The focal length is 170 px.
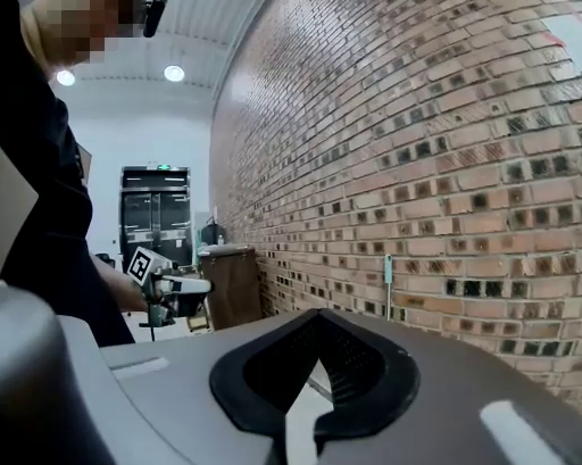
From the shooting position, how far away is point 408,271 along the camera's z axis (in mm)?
475

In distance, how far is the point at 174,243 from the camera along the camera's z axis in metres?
4.417

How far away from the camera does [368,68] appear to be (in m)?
0.488

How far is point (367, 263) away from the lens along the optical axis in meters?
0.616

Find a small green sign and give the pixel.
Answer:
(160,167)

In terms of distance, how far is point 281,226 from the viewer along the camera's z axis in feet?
3.871

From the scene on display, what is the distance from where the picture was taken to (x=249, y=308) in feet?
4.309

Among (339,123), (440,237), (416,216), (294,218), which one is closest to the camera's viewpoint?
(440,237)

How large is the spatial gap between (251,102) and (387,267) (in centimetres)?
206.1

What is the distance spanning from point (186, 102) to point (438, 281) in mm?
6851

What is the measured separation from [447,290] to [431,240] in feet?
0.529

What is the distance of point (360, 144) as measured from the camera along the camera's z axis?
59.0 cm

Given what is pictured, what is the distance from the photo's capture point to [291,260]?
110.2 centimetres

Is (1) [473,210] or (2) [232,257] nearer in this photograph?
(1) [473,210]

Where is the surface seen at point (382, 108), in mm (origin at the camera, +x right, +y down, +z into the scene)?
(320, -457, 482)

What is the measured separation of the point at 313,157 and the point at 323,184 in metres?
0.172

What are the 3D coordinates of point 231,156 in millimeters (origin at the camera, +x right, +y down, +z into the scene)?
(-891, -1091, 2353)

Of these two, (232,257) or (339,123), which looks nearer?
(339,123)
